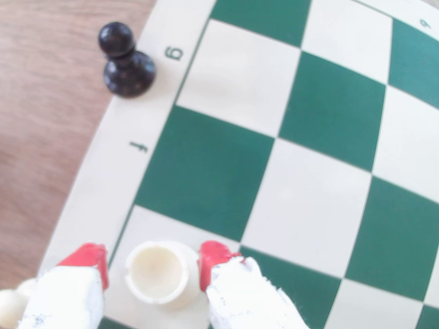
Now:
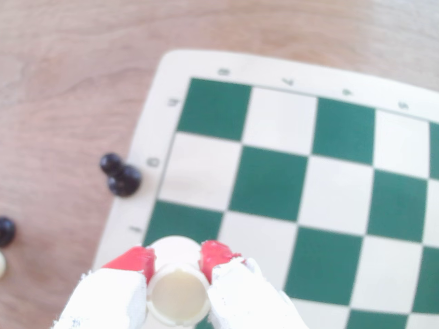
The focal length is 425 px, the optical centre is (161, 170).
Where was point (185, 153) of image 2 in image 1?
[221, 48]
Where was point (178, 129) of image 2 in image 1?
[213, 16]
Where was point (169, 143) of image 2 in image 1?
[200, 32]
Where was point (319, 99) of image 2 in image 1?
[394, 21]
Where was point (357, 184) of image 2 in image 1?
[438, 136]
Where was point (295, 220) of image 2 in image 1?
[368, 167]
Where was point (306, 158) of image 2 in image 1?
[383, 87]
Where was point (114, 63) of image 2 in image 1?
out of view
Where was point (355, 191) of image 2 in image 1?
[435, 144]
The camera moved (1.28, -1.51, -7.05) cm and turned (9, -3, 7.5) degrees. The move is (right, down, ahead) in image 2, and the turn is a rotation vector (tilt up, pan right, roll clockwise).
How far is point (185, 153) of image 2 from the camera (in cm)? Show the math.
Same point in image 1: (221, 48)
Lens distortion: too large to triangulate
Depth by eye: about 22.2 cm
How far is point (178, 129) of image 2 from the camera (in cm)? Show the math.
Same point in image 1: (213, 16)
Lens distortion: too large to triangulate
Depth by eye: about 22.8 cm
